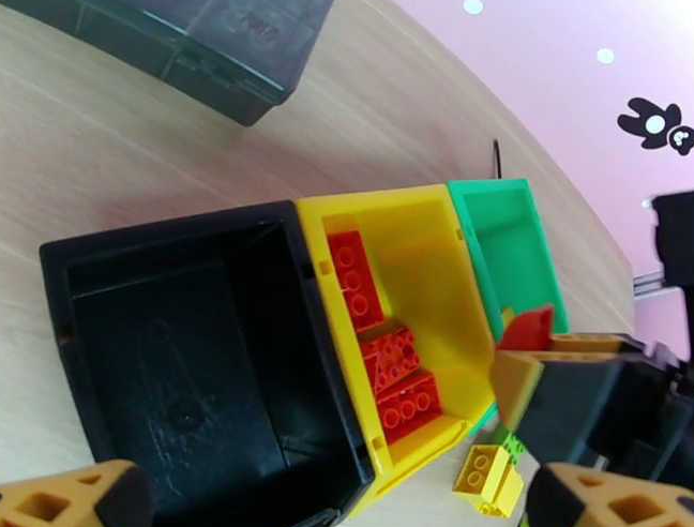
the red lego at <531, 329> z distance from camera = 222mm.
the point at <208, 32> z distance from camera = 226mm.
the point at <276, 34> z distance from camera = 257mm.
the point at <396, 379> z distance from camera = 295mm.
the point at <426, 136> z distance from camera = 422mm.
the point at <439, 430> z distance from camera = 288mm.
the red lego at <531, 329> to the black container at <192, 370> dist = 186mm.
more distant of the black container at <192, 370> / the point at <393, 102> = The point at <393, 102>.
